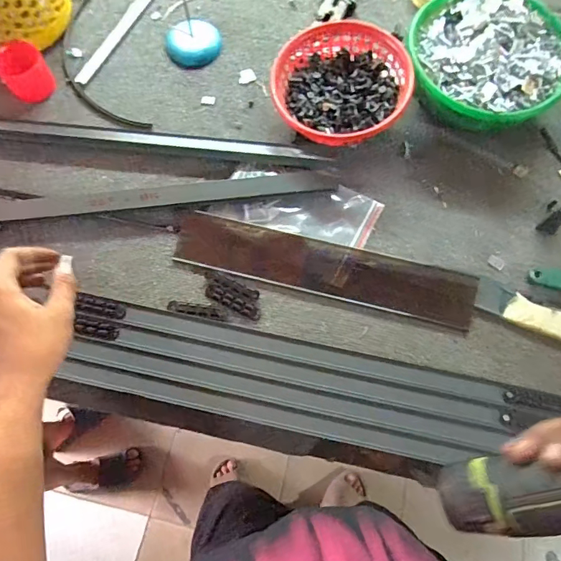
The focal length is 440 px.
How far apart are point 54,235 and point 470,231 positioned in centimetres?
57.9

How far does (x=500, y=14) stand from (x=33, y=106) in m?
0.69

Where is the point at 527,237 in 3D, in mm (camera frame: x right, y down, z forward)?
(347, -58, 614)

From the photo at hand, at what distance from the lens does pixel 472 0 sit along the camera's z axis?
25.09 inches

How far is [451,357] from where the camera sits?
55.9 cm

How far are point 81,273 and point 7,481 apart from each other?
1.022 feet

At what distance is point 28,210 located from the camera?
642mm

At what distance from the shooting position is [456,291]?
0.58m

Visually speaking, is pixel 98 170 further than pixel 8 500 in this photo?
Yes

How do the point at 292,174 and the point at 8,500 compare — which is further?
the point at 292,174

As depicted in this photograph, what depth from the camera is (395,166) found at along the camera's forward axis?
0.63 metres

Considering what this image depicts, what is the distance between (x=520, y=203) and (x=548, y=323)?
183 millimetres

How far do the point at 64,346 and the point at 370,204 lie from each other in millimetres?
425

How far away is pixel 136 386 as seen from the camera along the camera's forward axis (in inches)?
21.74

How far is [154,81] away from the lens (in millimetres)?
713

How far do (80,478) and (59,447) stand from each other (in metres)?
0.13

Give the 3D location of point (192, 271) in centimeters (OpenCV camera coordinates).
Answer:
(-12.0, -1.1, 60.2)

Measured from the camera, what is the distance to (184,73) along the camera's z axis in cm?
71.7

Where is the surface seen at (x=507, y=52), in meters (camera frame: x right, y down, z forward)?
(0.304, -0.302, 0.606)

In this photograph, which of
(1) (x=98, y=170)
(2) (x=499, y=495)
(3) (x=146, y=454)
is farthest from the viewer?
(3) (x=146, y=454)

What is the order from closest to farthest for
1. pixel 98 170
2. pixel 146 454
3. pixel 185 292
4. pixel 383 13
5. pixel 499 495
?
pixel 499 495 < pixel 185 292 < pixel 98 170 < pixel 383 13 < pixel 146 454

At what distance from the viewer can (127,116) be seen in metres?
0.69

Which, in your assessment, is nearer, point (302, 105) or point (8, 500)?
point (8, 500)
